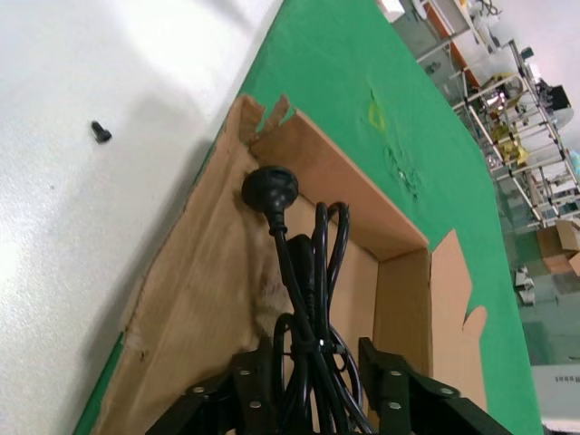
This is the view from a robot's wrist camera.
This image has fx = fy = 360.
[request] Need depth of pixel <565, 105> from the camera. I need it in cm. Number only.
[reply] 364.3
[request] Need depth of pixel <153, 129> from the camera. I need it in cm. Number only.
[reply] 22.4
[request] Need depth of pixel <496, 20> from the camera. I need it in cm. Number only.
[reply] 253.4
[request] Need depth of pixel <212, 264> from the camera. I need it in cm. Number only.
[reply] 21.3
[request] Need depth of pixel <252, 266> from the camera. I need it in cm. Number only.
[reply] 23.5
